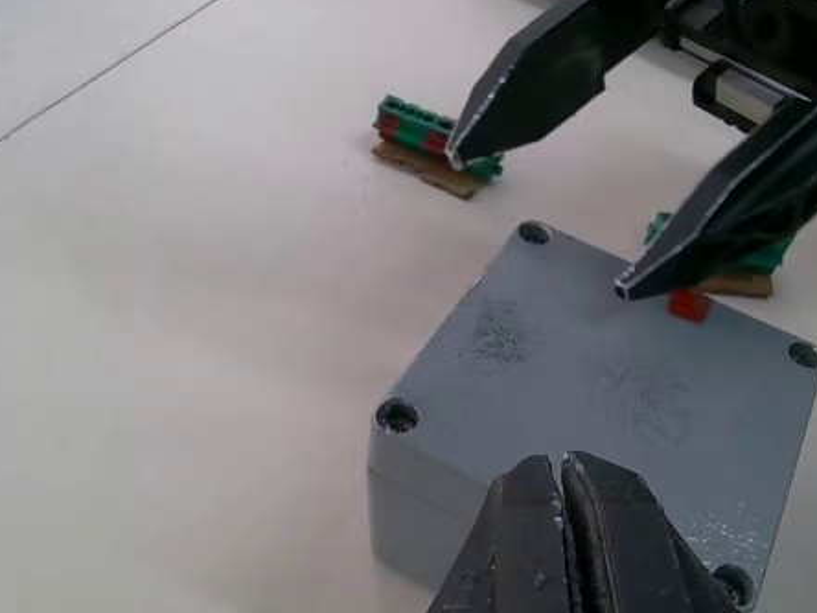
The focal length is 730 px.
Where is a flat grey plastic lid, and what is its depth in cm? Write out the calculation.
Pixel: (608, 376)
Edges: (442, 325), (792, 475)
Apparent size = sqrt((792 - 442)^2 + (475 - 325)^2) = 381 px
Actual size ≈ 6.8 cm
Depth = focal length * actual size / apparent size = 730 * 6.8 / 381 = 13.0 cm
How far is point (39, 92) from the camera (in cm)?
23.2
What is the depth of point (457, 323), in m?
0.136
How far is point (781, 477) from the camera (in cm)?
12.7
